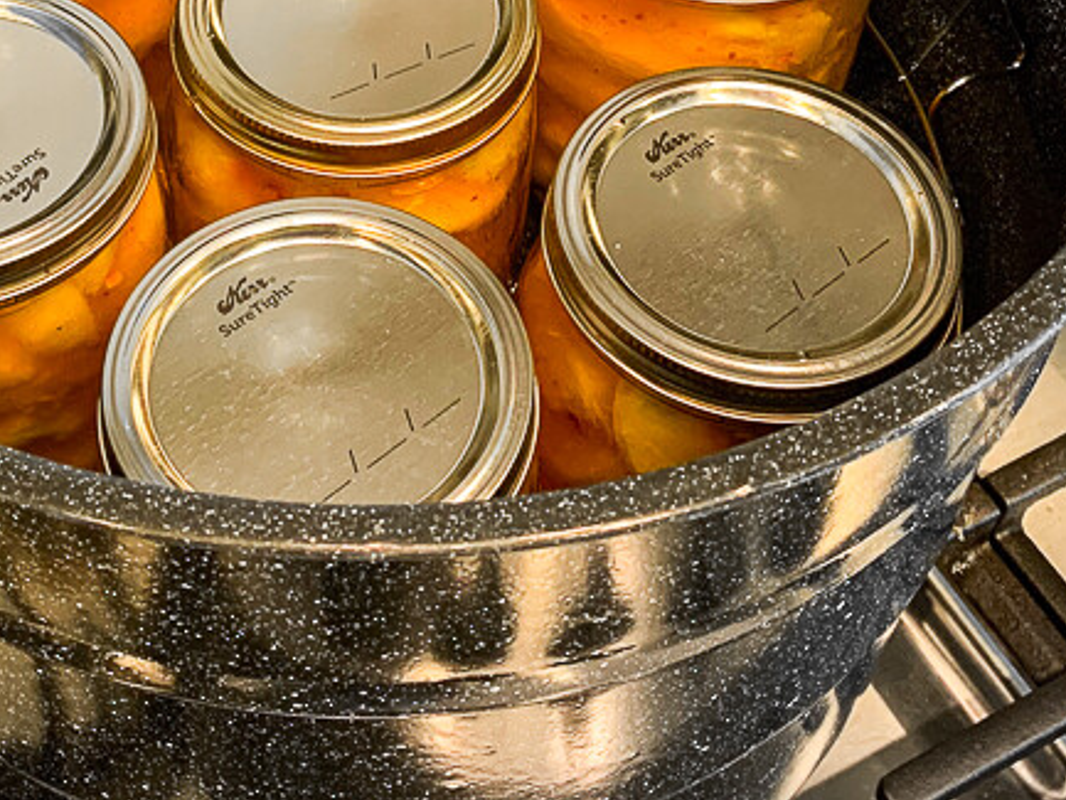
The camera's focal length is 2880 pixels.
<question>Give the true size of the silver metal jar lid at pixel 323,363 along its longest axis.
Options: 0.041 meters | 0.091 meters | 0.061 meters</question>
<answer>0.091 meters</answer>
